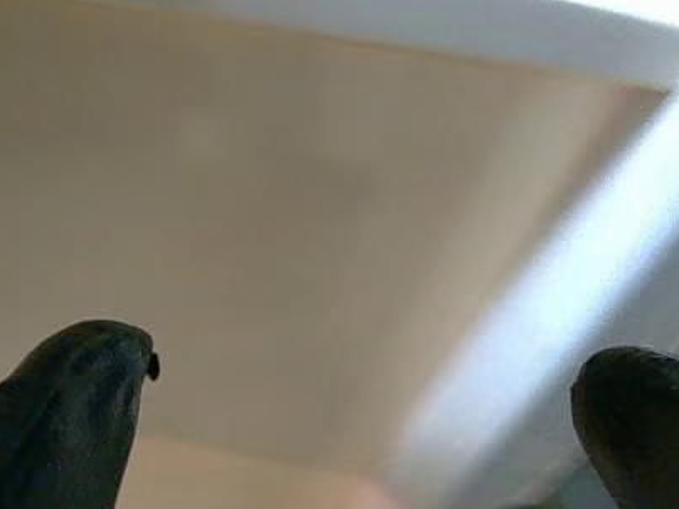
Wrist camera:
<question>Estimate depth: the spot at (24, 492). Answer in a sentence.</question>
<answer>It's about 61 mm away.</answer>
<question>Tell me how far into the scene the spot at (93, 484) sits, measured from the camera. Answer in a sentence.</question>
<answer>I'd say 78 mm.</answer>
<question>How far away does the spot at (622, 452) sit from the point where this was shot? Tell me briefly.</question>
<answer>90 mm.</answer>
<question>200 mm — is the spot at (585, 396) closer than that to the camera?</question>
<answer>Yes</answer>
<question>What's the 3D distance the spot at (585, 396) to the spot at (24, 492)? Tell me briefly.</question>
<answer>Best guess: 77 mm.</answer>
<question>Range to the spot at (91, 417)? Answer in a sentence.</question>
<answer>I'd say 75 mm.</answer>
